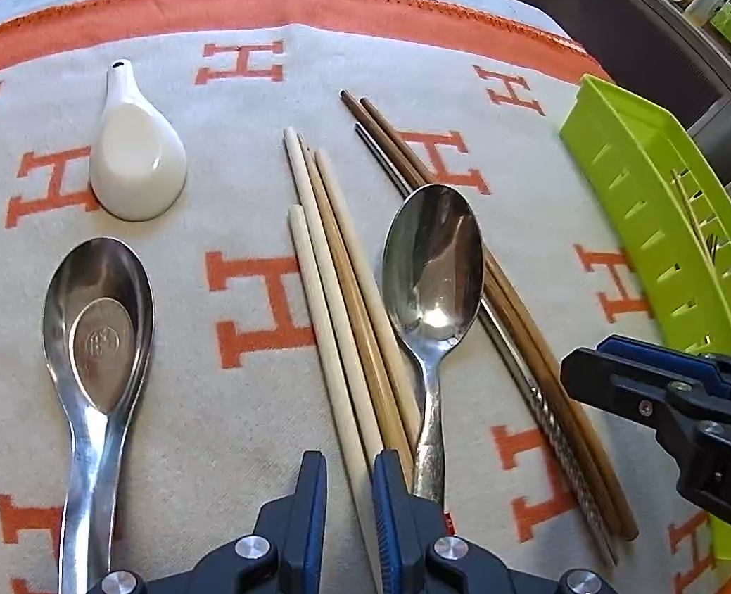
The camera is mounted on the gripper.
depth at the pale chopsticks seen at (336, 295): 15.0 centimeters
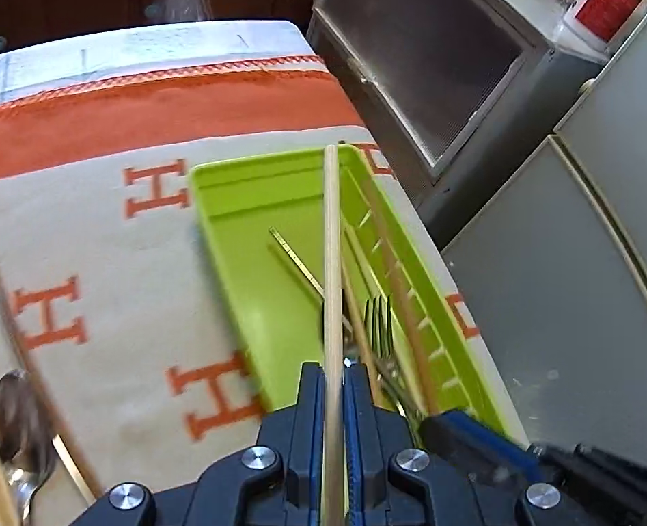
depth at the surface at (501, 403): 27.5 centimeters
